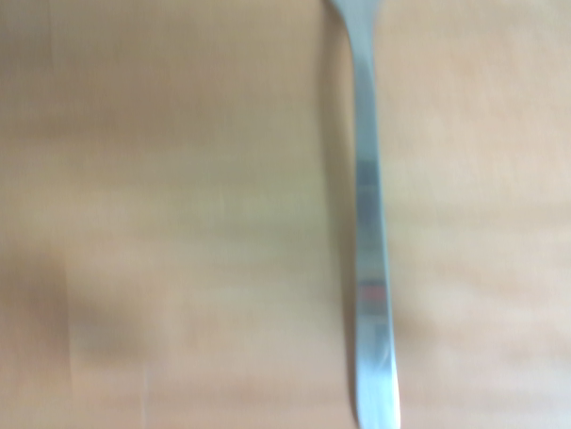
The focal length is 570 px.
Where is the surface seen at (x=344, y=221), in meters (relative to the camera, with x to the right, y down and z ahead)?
(0.019, 0.002, 0.185)

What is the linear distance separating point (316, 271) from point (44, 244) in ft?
0.286

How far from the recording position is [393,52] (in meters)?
0.187

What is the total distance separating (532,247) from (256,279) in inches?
3.51

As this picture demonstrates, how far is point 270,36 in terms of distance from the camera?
0.611ft

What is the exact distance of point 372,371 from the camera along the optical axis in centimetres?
18.4

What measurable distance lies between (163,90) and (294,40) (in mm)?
46

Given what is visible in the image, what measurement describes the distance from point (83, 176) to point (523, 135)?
0.143m

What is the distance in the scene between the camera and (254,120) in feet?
0.608

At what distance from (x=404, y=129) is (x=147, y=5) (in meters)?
0.093

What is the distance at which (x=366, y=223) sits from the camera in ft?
0.607

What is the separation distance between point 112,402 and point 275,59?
121 mm

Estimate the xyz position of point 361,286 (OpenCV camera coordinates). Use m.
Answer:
(0.024, 0.023, 0.184)

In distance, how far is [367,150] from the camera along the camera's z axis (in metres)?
0.186

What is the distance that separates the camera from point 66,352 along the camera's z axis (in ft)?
0.602

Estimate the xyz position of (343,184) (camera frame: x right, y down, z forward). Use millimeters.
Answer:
(19, -10, 185)

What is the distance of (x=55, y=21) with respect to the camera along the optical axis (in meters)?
0.185

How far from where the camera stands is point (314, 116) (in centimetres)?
18.6
